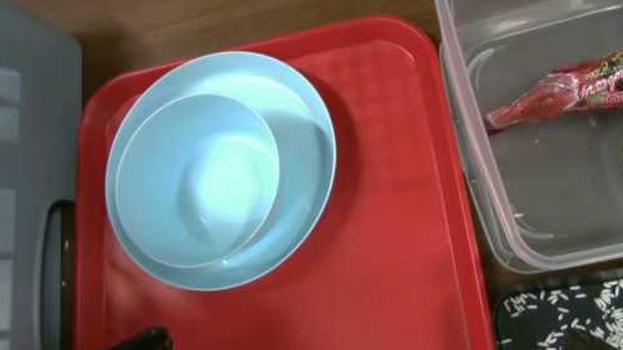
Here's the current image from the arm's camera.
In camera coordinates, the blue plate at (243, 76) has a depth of 32.1 centimeters.
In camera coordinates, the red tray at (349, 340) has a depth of 27.3 centimeters.
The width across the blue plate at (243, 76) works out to 18.4 centimeters.
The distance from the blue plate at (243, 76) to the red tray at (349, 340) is 21.8 centimeters.
